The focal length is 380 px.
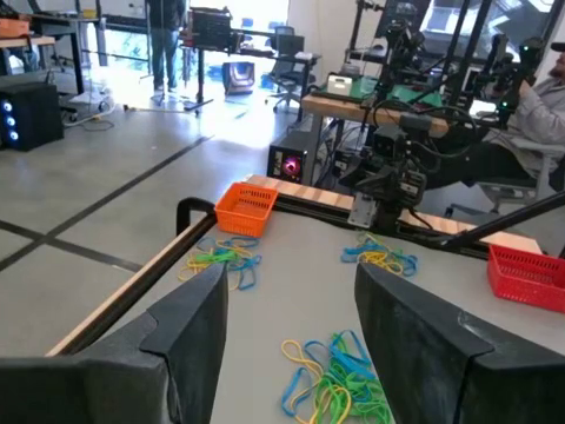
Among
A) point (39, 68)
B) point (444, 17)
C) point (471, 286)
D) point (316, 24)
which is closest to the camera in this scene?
point (471, 286)

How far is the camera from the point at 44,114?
300.5 cm

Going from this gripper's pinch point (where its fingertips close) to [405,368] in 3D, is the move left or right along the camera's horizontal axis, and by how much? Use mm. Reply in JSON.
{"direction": "right", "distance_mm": 23}

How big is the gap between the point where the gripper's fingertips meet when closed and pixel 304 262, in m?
0.659

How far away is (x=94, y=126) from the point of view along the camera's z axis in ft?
11.820

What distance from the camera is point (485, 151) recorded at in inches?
80.63

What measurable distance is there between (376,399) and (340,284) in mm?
248

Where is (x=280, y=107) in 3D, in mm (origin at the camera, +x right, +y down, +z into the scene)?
(-32, -1332, 4898)

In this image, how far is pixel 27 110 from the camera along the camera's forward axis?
2.847 meters

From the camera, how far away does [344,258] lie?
78.7cm

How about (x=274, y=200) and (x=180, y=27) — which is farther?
(x=180, y=27)

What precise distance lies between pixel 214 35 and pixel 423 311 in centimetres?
424.0

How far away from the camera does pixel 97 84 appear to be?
4474 mm

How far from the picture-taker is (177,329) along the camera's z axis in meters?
0.066

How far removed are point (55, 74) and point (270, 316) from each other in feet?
15.391

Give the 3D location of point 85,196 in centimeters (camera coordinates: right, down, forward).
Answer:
(-131.9, -10.7, 245.5)

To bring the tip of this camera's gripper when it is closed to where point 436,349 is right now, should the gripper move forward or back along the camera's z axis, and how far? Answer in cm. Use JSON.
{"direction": "back", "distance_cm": 4.2}

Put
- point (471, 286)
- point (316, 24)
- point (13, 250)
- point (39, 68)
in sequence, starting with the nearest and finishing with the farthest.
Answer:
point (471, 286) → point (13, 250) → point (39, 68) → point (316, 24)

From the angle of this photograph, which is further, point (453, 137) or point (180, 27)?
point (180, 27)

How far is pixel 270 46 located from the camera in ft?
13.037

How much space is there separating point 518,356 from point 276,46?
13.312 feet

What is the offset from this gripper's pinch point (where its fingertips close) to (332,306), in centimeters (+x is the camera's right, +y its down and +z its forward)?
(8.2, 14.2, 55.0)

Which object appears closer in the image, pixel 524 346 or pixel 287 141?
pixel 524 346

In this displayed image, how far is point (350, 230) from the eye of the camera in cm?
89.4

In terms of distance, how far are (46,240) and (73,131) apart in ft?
5.967

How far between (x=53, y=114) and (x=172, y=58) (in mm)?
1756

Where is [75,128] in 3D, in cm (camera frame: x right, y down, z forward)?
(-196.3, -78.9, 348.2)
